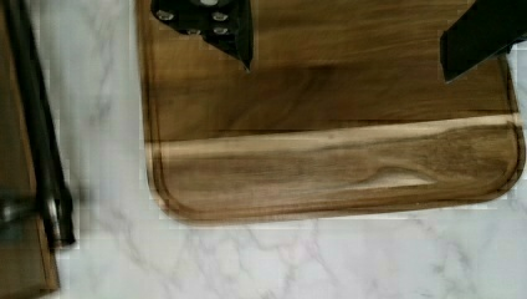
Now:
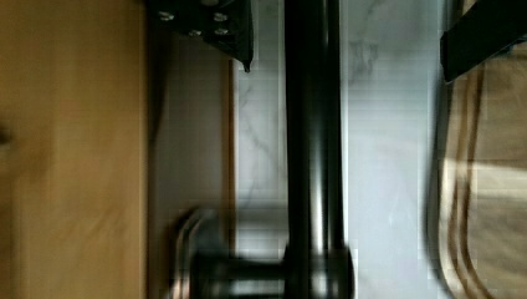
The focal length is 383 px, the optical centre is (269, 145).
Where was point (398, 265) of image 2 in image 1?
[141, 209]
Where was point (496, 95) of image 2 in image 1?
[166, 109]
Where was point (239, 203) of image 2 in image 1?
hidden
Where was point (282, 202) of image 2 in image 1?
[72, 191]
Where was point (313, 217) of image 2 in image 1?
[43, 176]
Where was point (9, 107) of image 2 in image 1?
out of view
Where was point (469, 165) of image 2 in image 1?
[159, 146]
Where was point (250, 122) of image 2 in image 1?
hidden
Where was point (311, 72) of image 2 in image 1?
[34, 115]
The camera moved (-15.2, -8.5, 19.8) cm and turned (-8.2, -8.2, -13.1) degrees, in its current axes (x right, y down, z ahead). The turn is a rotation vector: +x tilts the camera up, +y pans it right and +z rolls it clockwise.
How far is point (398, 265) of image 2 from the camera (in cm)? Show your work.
In image 1: (141, 209)
Lens distortion: small
Corrected for the turn = (141, 209) rotated by (8.2, 8.2, 13.1) degrees = (196, 130)
Disparity in x = 196 - 398 = -202 px
Pixels from centre = 196 - 269 = -73 px
Depth = (focal length * move right - pixels from centre * move ahead) / disparity = (383 * (-15.2) - (-73) * 19.8) / (-202) = (-5821.6 - (-1445.4)) / (-202) = -4376.2 / (-202) = 21.7 cm
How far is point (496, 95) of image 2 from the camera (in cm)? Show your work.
In image 1: (166, 109)
Lens distortion: small
Corrected for the turn = (166, 109) rotated by (8.2, 8.2, 13.1) degrees = (238, 38)
Disparity in x = 238 - 496 = -258 px
Pixels from centre = 238 - 269 = -31 px
Depth = (focal length * move right - pixels from centre * move ahead) / disparity = (383 * (-15.2) - (-31) * 19.8) / (-258) = (-5821.6 - (-613.8)) / (-258) = -5207.8 / (-258) = 20.2 cm
